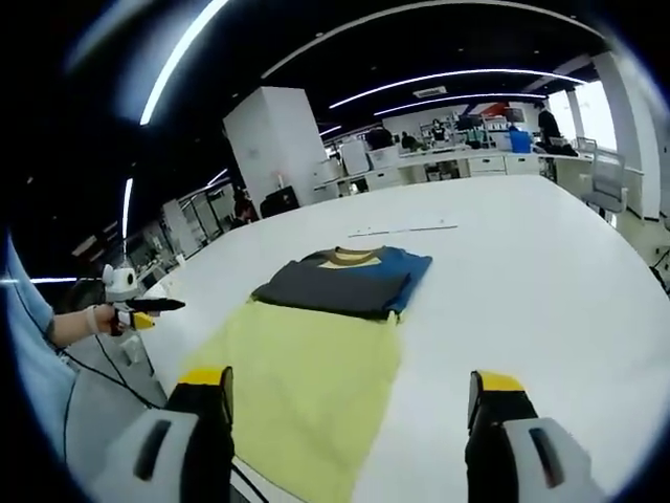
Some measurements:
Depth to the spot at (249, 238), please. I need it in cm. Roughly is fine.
about 106 cm
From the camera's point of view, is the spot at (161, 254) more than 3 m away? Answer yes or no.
yes
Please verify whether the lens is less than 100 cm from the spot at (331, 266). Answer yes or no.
yes
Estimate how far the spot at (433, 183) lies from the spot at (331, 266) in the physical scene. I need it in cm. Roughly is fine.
about 73 cm
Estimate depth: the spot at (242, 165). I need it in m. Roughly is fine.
about 2.70 m
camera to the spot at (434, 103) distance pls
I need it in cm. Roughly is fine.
about 436 cm
